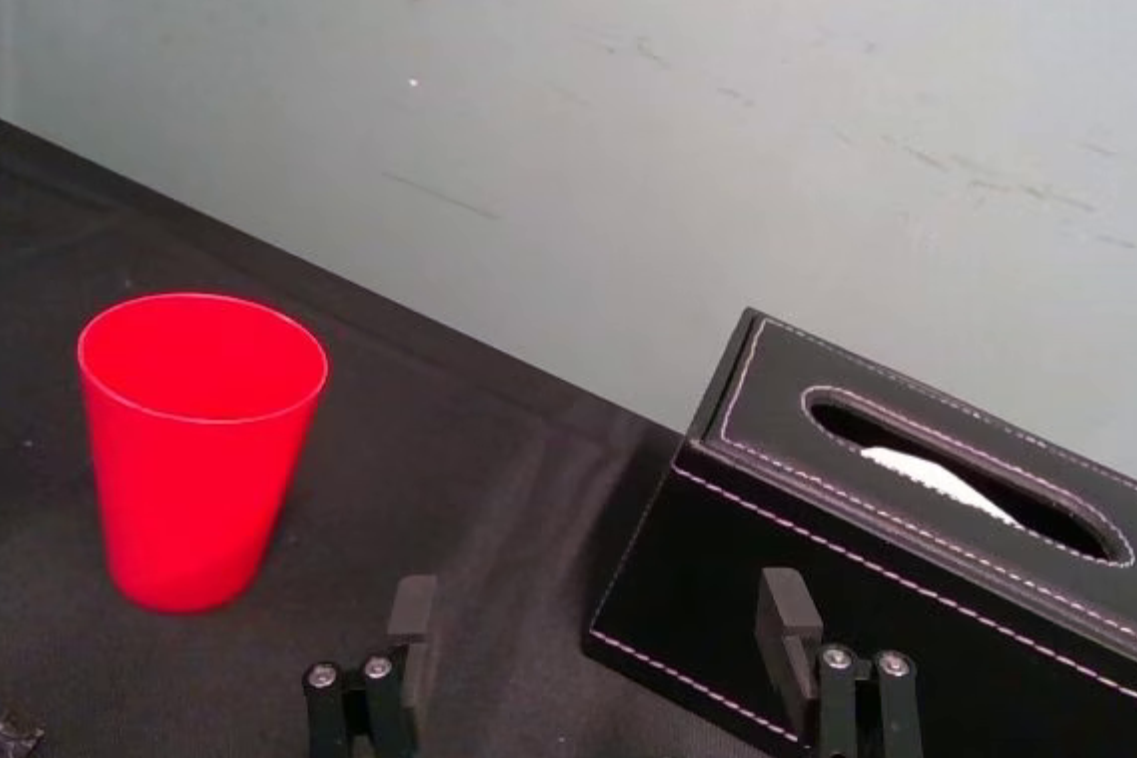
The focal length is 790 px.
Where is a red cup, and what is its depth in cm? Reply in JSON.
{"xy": [202, 383], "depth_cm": 25.6}
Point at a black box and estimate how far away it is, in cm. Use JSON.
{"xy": [1036, 625], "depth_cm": 21.0}
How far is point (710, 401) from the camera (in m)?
0.254
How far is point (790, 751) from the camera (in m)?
0.256
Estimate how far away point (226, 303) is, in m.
0.244
